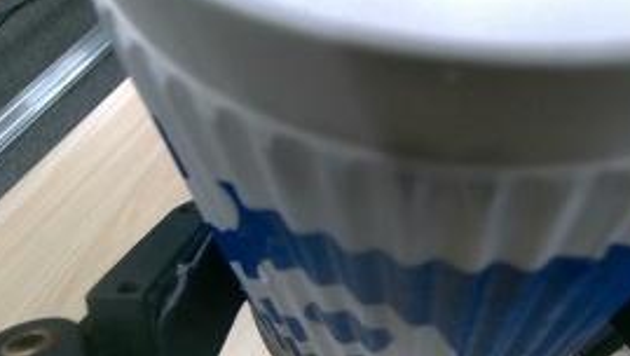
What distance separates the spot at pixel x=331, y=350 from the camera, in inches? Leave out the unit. 2.7
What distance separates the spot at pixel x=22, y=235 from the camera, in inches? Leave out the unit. 18.1
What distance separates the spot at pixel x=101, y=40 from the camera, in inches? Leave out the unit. 57.4
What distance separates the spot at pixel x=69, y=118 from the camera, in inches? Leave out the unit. 52.6
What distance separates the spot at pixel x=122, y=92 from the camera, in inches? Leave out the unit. 20.7
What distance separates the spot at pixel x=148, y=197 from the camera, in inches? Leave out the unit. 18.4
